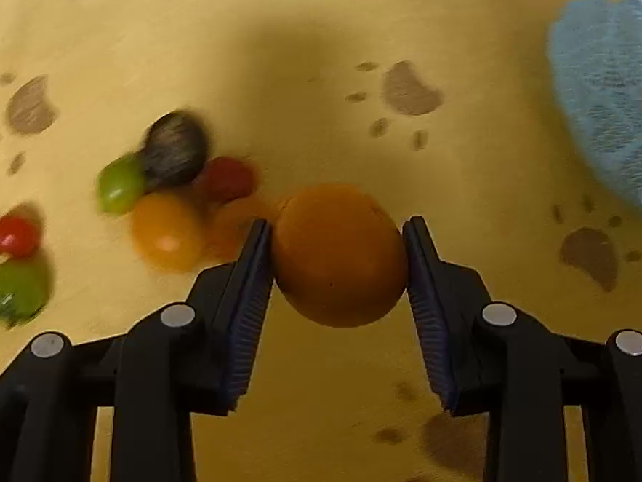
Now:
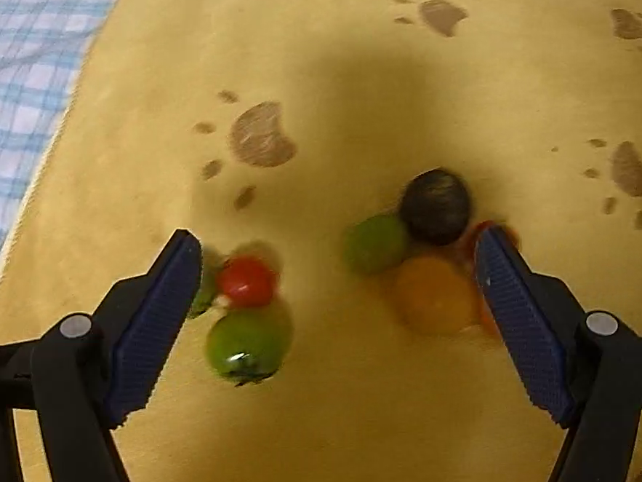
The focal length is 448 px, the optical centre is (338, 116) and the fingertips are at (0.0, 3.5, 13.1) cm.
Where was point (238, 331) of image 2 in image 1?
[2, 278]
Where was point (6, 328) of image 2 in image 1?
out of view
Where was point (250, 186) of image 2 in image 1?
[20, 153]
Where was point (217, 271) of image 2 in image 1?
out of view
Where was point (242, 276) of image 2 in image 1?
[6, 231]
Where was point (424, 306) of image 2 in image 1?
[151, 241]
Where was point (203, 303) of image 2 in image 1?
out of view
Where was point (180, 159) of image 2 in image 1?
out of view
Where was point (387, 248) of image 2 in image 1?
[126, 191]
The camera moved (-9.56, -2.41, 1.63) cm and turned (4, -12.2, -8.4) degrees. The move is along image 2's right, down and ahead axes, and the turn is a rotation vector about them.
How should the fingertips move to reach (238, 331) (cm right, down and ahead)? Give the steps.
Same point in image 1: (2, 278)
Lens distortion: too large to triangulate
Depth ≈ 17.2 cm
Right of the camera ≈ -4.3 cm
Down from the camera ≈ 9.2 cm
Offset = (right, down, depth) − fingertips = (-4.3, 9.2, 17.2) − (0.0, 3.5, 13.1) = (-4.3, 5.7, 4.1) cm
Between the fingers? no
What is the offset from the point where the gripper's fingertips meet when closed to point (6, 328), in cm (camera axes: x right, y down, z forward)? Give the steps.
Same point in image 1: out of view, so can't triangulate
Depth ≈ 16.3 cm
Right of the camera ≈ -17.0 cm
Down from the camera ≈ 10.8 cm
Offset = (right, down, depth) − fingertips = (-17.0, 10.8, 16.3) − (0.0, 3.5, 13.1) = (-17.0, 7.3, 3.2) cm
Between the fingers? no
